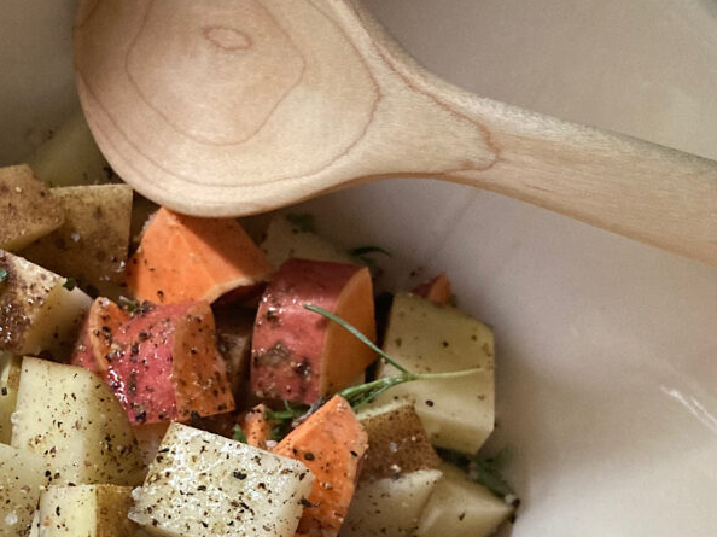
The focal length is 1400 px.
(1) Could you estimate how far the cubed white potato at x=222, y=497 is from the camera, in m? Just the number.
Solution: 0.255
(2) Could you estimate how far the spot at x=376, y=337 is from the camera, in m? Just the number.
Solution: 0.297
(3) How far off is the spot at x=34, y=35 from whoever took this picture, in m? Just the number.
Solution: 0.286
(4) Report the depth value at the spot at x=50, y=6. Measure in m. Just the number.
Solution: 0.282
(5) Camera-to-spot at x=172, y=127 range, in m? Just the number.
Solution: 0.282
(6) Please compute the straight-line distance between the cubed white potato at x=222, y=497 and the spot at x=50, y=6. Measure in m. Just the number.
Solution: 0.106
